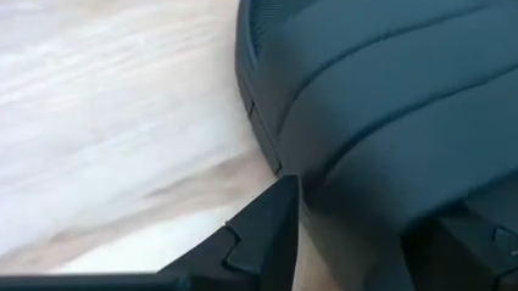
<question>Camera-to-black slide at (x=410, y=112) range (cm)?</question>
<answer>9.5 cm.</answer>
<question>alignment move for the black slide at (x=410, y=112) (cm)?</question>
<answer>Right by 1.3 cm and up by 2.6 cm.</answer>
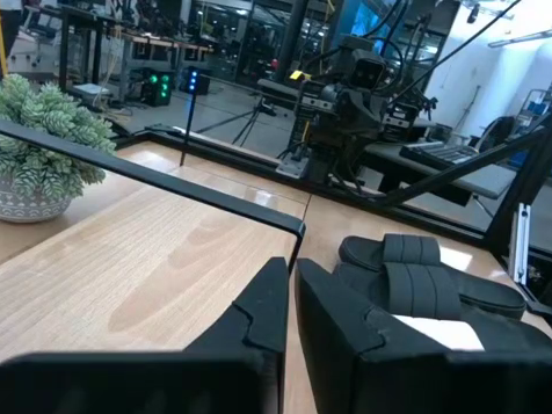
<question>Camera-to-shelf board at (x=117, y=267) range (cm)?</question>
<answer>30.8 cm.</answer>
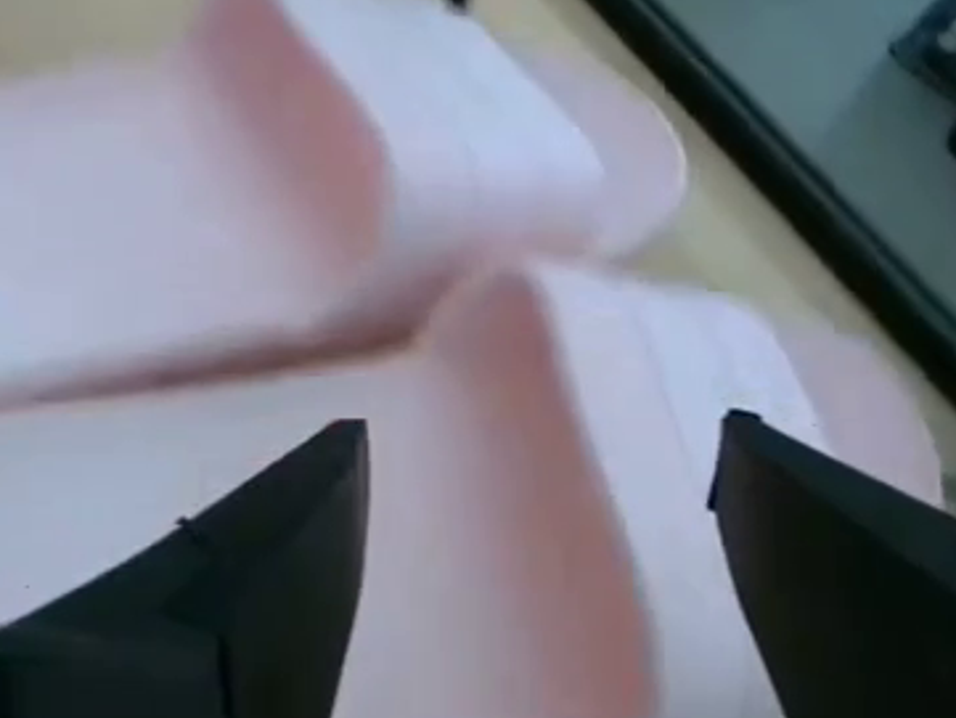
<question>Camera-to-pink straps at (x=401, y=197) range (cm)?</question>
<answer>17.3 cm.</answer>
